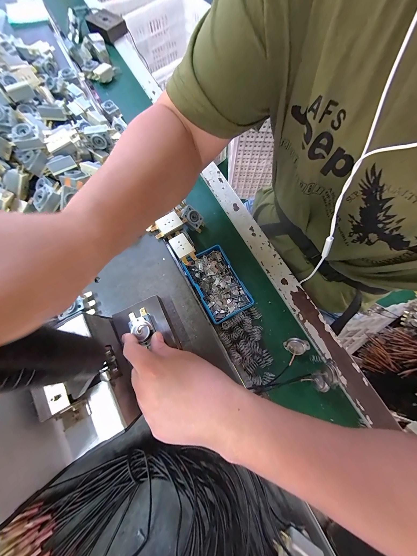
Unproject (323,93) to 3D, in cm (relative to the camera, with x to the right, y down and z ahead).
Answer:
(10.0, -16.1, 17.5)

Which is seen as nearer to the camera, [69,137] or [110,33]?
[69,137]

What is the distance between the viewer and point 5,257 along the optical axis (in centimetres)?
7.3

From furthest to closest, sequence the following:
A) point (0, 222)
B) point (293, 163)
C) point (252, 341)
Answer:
point (252, 341)
point (293, 163)
point (0, 222)

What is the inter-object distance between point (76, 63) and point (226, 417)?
0.801m

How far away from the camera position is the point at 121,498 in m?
0.222

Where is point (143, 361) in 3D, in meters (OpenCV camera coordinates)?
(-0.064, 0.083, 0.200)

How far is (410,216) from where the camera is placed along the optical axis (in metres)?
0.174

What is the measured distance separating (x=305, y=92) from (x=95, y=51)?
1.994 feet

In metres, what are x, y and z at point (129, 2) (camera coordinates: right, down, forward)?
(-0.329, -1.147, 0.839)

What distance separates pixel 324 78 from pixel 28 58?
0.588m

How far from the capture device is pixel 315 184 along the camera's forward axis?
0.828ft

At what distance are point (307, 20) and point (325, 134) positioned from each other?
0.273ft

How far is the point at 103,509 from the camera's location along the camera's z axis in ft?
0.727

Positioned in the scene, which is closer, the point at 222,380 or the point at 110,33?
the point at 222,380

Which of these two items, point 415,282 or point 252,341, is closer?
point 415,282

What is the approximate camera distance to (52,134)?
313mm

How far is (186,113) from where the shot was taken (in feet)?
0.693

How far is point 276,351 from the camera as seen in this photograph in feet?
1.032

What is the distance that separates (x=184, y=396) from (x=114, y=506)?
0.181m

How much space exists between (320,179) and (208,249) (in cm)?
17.9

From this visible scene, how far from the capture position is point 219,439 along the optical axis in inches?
6.42

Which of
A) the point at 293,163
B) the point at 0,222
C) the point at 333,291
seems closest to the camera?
the point at 0,222
